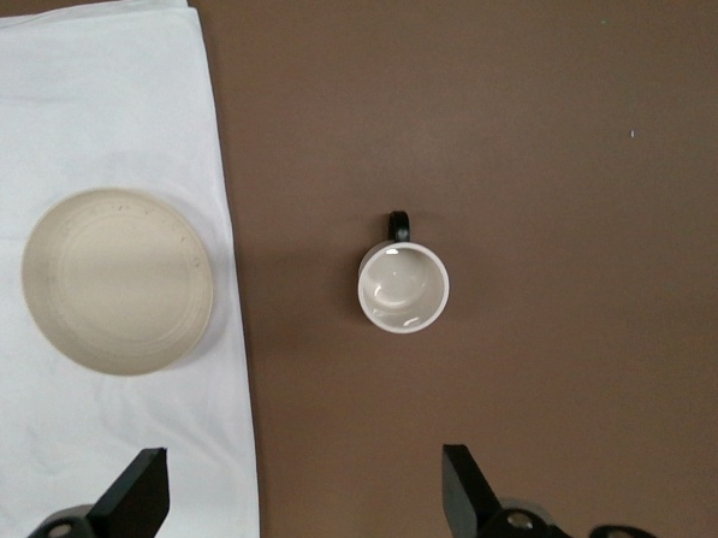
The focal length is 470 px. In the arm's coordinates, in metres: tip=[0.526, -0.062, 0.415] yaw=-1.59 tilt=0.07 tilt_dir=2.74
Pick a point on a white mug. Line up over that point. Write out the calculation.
White mug: at (403, 288)
Spot straight below the gripper: (333, 270)
Gap right in the image ≈ 0.085 m
Gap up in the image ≈ -0.020 m
Image right, in the arm's axes = (cos(yaw), sin(yaw)) = (cos(-1.59), sin(-1.59)) = (-0.019, -1.000)
Image up, in the arm's axes = (-sin(yaw), cos(yaw)) = (1.000, -0.019)
Move = gap right · image right + gap up · image up = 0.085 · (-0.019, -1.000) + (-0.020) · (1.000, -0.019) = (-0.022, -0.085) m
New position = tip + move = (0.526, -0.062) + (-0.022, -0.085) = (0.504, -0.147) m
Distance to move = √((-0.022)² + (-0.085)²) = 0.088 m
Lined up already (within 0.02 m)? 0.088 ≥ 0.02, so no
